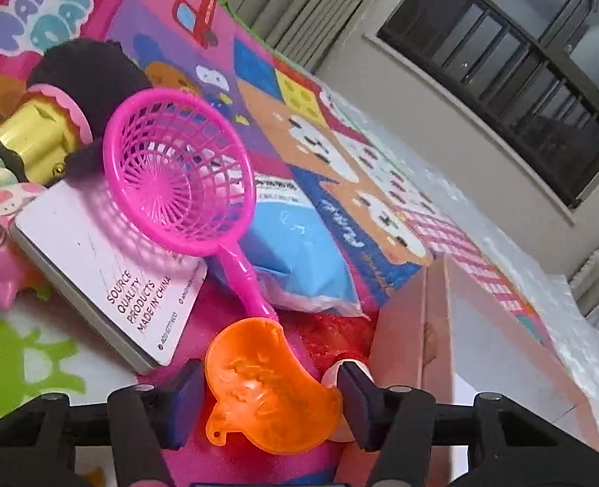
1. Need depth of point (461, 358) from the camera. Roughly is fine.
0.29 metres
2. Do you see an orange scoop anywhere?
yes
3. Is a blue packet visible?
yes
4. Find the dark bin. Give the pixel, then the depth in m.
not in frame
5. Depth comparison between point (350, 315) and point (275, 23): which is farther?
point (275, 23)
